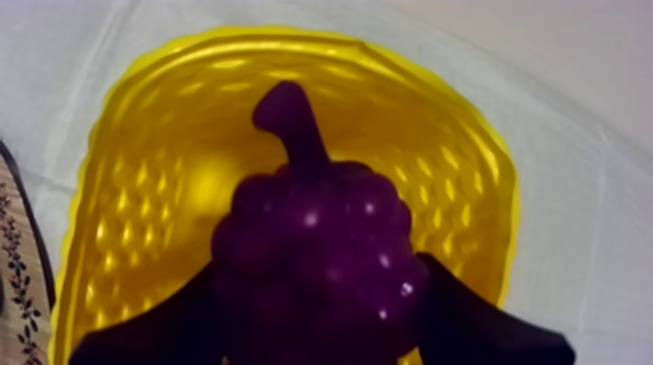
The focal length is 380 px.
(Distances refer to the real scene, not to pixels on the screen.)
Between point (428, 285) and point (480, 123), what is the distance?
3.53 inches

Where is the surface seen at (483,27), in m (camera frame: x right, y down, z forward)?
(0.122, -0.130, 0.277)

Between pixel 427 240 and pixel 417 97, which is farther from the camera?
pixel 427 240

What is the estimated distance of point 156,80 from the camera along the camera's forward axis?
0.444 ft

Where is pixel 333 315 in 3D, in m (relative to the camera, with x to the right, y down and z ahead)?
(-0.001, 0.033, 0.090)

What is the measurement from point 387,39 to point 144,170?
0.649ft

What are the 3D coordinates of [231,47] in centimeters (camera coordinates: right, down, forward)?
(-4.2, -5.5, 14.1)

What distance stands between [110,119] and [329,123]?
10.4cm

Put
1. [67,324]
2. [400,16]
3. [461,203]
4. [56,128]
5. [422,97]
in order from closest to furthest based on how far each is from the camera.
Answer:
[67,324] < [422,97] < [461,203] < [56,128] < [400,16]

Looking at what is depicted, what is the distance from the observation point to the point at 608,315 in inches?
10.97

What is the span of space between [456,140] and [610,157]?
246 mm

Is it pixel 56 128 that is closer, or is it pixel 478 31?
pixel 56 128

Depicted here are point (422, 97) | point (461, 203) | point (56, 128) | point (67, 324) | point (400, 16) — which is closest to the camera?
point (67, 324)

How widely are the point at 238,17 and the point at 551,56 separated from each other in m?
0.262

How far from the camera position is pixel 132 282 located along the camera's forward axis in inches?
5.90

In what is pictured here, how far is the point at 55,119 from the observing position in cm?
21.8

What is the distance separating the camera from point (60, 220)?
0.201 meters

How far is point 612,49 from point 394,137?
271 mm

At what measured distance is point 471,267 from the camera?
174 millimetres

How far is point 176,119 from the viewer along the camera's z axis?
15.6 cm

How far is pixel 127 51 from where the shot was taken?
235mm

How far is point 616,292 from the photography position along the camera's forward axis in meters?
0.283

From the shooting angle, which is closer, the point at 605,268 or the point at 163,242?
the point at 163,242
